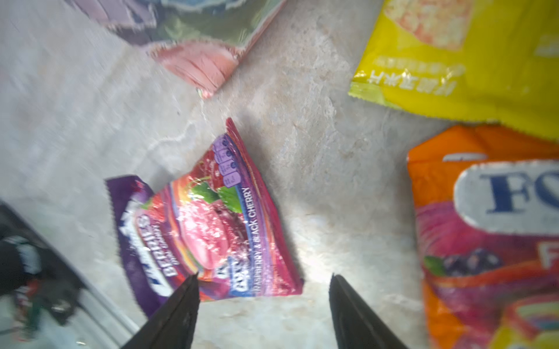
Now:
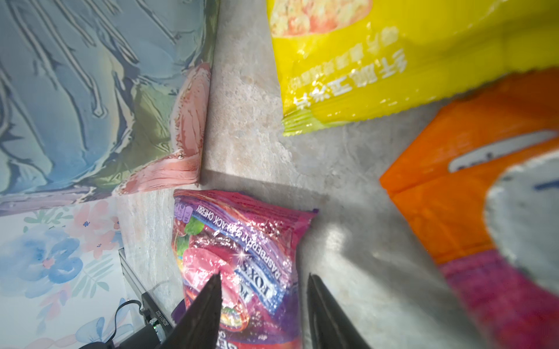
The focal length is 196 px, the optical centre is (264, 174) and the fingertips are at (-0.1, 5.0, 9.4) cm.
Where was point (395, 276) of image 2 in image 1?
[374, 216]
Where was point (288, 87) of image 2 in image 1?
[374, 60]
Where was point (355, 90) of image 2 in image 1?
[414, 91]
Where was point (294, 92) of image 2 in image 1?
[375, 67]
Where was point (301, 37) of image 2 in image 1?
[406, 31]
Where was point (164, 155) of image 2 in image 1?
[233, 43]
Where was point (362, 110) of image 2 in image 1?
[412, 106]
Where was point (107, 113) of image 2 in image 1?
out of view
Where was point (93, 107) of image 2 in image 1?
out of view
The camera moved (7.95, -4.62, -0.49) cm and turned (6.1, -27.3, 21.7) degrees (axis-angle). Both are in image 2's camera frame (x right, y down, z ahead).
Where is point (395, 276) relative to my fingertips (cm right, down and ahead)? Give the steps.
Same point in image 1: (374, 216)
Lens distortion: small
Corrected for the turn = (374, 216) rotated by (-6.1, 27.3, -21.7) degrees = (587, 173)
Parallax in x = 587 - 395 = 192 px
Pixels from centre = 587 - 264 = 323 px
Depth = (focal length * move right - pixels from centre * move ahead) / parallax = (196 * 7.95 - 323 * (-0.49)) / 192 = (1558.2 - (-158.27)) / 192 = 1716.47 / 192 = 8.9 cm
Right of the camera ≈ 6.0 cm
Down from the camera ≈ 4.4 cm
From the fingertips = (right, down, depth) - fingertips = (6.0, 4.4, 8.9) - (-0.1, 5.0, 9.4) = (6.1, -0.6, -0.5) cm
Would closing now pinch that exact spot? no
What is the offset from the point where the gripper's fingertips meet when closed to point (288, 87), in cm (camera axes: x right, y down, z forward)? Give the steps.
Same point in image 1: (374, 60)
Lens distortion: small
Corrected for the turn = (374, 60) rotated by (-6.1, 27.3, -21.7) degrees = (455, -18)
Parallax in x = 455 - 288 = 167 px
Pixels from centre = 455 - 264 = 191 px
Depth = (focal length * move right - pixels from centre * move ahead) / parallax = (196 * 7.95 - 191 * (-0.49)) / 167 = (1558.2 - (-93.59)) / 167 = 1651.79 / 167 = 9.9 cm
Right of the camera ≈ 1.2 cm
Down from the camera ≈ -4.1 cm
From the fingertips = (right, down, depth) - fingertips = (1.2, -4.1, 9.9) - (-0.1, 5.0, 9.4) = (1.3, -9.1, 0.5) cm
Would closing now pinch that exact spot? no
